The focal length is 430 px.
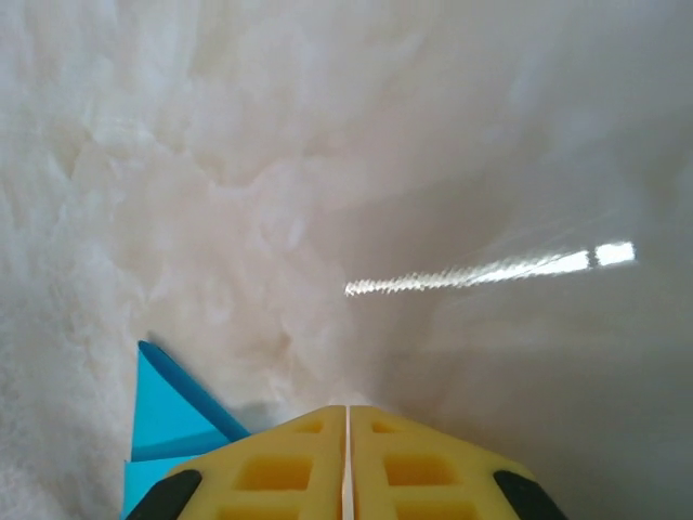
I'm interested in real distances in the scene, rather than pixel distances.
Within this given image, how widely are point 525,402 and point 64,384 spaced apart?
9.56 inches

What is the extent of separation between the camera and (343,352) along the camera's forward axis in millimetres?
107

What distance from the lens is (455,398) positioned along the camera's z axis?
9.0 cm

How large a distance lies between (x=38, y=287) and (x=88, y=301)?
0.07 m

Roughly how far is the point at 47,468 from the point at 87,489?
62 mm

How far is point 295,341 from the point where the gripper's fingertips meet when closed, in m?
0.03

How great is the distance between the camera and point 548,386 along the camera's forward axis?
7.8cm

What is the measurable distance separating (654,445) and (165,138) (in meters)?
0.15

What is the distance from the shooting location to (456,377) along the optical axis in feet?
0.29

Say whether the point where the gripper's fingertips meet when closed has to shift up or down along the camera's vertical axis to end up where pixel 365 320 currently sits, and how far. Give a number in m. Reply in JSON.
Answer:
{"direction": "up", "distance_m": 0.022}

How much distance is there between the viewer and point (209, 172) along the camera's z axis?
0.13m

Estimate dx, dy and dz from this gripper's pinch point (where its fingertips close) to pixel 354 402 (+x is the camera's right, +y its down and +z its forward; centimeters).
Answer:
(0.1, -0.1, 1.3)

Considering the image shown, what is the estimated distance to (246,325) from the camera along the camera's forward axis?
129 mm

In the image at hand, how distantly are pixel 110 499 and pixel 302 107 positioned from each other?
21.5 centimetres

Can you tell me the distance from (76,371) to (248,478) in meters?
0.20

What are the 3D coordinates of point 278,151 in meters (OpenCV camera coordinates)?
(-0.018, -0.030, 0.113)

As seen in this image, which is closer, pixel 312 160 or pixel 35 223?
pixel 312 160

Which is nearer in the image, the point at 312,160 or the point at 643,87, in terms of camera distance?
the point at 643,87

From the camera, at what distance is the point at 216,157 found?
0.423 ft

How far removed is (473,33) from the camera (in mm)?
79

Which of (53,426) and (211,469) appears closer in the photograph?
(211,469)

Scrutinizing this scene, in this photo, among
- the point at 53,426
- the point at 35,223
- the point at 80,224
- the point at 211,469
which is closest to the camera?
the point at 211,469

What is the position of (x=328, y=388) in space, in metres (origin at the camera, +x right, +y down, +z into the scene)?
(-0.005, 0.032, 0.111)

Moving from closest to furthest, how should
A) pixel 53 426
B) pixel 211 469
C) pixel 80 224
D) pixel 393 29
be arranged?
1. pixel 211 469
2. pixel 393 29
3. pixel 80 224
4. pixel 53 426

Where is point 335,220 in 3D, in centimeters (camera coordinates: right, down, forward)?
(-0.3, -1.1, 10.4)

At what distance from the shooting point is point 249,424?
134mm

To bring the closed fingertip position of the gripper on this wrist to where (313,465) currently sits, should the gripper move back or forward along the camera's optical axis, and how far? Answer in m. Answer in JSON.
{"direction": "back", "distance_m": 0.028}
